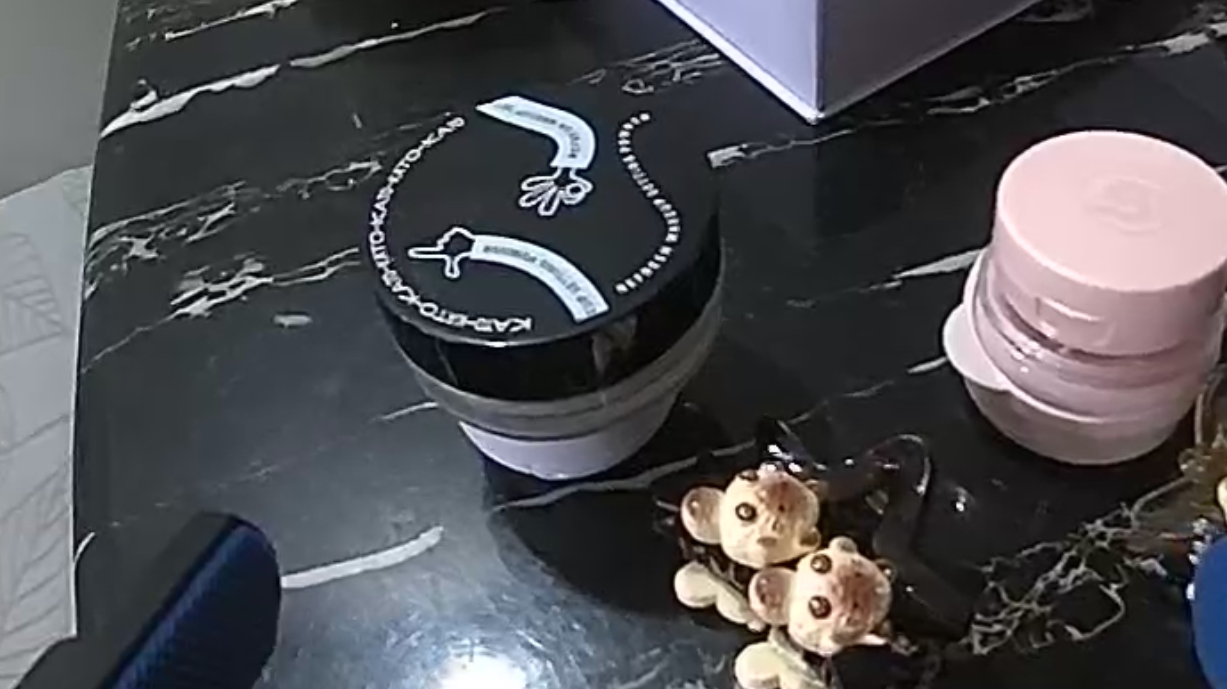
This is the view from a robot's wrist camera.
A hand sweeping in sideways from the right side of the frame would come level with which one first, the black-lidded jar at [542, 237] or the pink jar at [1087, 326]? the pink jar
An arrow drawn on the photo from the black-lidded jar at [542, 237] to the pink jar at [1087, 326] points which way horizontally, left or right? right
